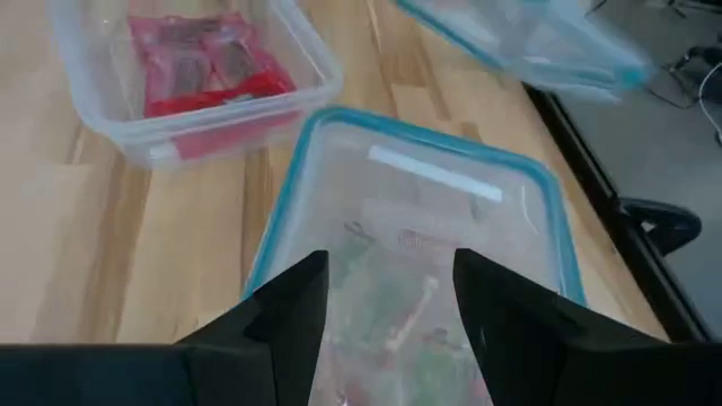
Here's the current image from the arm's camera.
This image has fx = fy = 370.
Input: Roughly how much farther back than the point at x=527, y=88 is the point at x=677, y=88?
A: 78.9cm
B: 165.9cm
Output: B
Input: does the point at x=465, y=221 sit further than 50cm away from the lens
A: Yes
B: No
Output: B
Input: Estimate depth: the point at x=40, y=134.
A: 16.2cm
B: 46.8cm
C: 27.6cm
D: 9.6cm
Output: C
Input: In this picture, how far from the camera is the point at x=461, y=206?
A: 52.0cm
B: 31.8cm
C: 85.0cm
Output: B
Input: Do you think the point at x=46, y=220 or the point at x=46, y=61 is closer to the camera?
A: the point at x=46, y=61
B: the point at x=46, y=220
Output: B
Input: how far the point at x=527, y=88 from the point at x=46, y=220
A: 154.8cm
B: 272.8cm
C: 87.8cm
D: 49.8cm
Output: D
